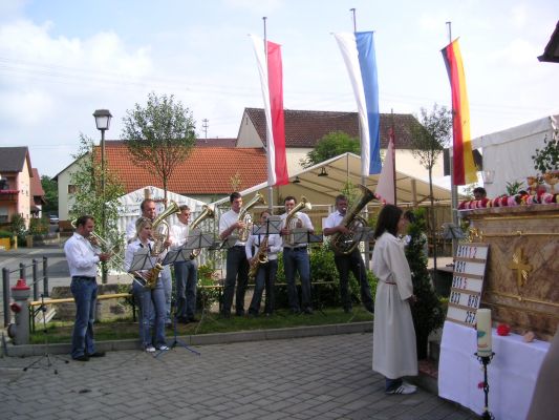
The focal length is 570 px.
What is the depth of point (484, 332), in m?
4.473
